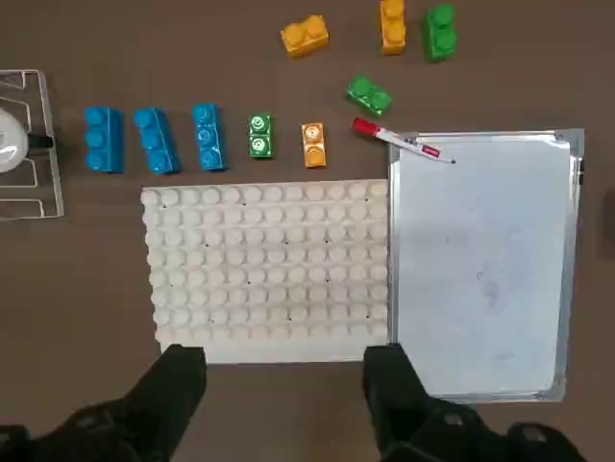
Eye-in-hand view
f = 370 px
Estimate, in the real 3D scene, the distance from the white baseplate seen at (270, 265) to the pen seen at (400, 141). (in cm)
approximately 26.8 centimeters
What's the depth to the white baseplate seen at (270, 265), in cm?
approximately 57.9 centimeters
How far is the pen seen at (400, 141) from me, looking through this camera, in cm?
approximately 53.6 centimeters
